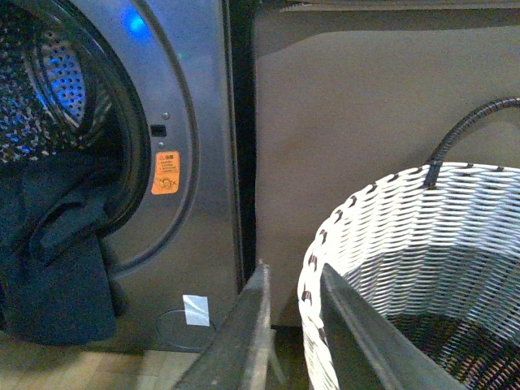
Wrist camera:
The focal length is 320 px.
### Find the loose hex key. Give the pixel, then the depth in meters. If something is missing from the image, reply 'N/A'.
N/A

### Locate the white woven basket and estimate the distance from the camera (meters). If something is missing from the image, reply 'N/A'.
(x=422, y=244), 0.440 m

